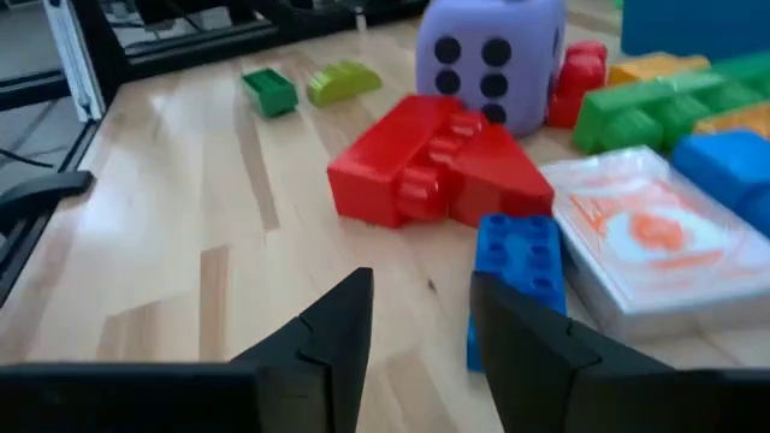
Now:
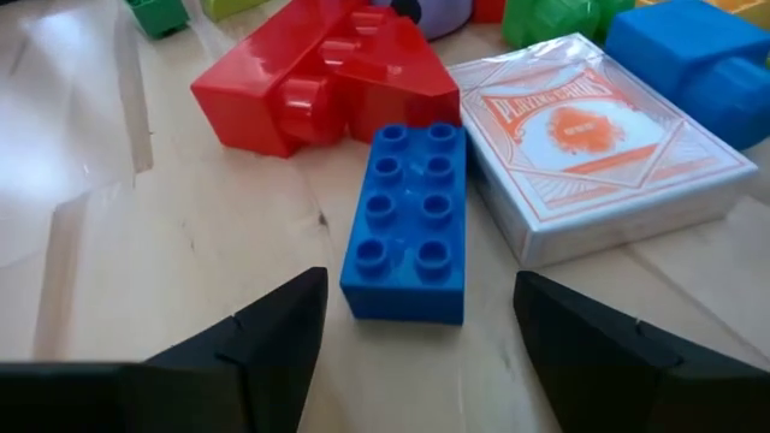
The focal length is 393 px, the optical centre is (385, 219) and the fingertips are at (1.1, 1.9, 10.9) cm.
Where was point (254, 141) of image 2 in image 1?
[370, 214]
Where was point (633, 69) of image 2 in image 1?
[699, 183]
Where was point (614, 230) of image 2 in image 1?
[691, 318]
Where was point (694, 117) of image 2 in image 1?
[758, 229]
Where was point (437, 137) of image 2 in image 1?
[534, 227]
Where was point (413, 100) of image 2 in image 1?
[511, 194]
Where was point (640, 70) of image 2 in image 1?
[705, 185]
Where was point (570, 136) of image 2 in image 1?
[648, 236]
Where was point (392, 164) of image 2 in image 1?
[501, 246]
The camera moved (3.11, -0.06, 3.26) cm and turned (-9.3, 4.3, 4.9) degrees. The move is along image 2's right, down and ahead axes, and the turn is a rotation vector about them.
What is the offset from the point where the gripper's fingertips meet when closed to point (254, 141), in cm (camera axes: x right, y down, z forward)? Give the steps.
Match in image 1: (370, 214)
Lens distortion: small
Corrected for the turn = (370, 214) rotated by (9.3, -4.3, -4.9) degrees = (337, 152)
Disparity in x = 337 - 254 = 83 px
Pixels from centre = 337 - 385 = -48 px
Depth = (focal length * move right - pixels from centre * move ahead) / disparity = (393 * 3.11 - (-48) * 3.26) / 83 = (1222.23 - (-156.48)) / 83 = 1378.71 / 83 = 16.6 cm
Right of the camera = (x - centre x) * depth / focal length = (254 - 385) * 16.6 / 393 = -5.5 cm
Down from the camera = (y - centre y) * depth / focal length = (141 - 219) * 16.6 / 393 = -3.3 cm
From the fingertips = (right, down, depth) - fingertips = (-5.5, -3.3, 16.6) - (1.1, 1.9, 10.9) = (-6.6, -5.2, 5.7) cm
Between the fingers? no
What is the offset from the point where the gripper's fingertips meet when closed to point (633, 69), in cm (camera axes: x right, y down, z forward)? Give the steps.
Match in image 1: (699, 183)
Lens distortion: small
Corrected for the turn = (699, 183) rotated by (9.3, -4.3, -4.9) degrees = (656, 96)
Disparity in y = 96 - 69 = 27 px
Pixels from centre = 96 - 219 = -123 px
Depth = (focal length * move down - pixels from centre * move ahead) / disparity = (393 * (-0.06) - (-123) * 3.26) / 27 = (-23.58 - (-400.98)) / 27 = 377.4 / 27 = 14.0 cm
Right of the camera = (x - centre x) * depth / focal length = (633 - 385) * 14.0 / 393 = 8.8 cm
Down from the camera = (y - centre y) * depth / focal length = (69 - 219) * 14.0 / 393 = -5.3 cm
From the fingertips = (right, down, depth) - fingertips = (8.8, -5.3, 14.0) - (1.1, 1.9, 10.9) = (7.7, -7.2, 3.1) cm
Between the fingers? no
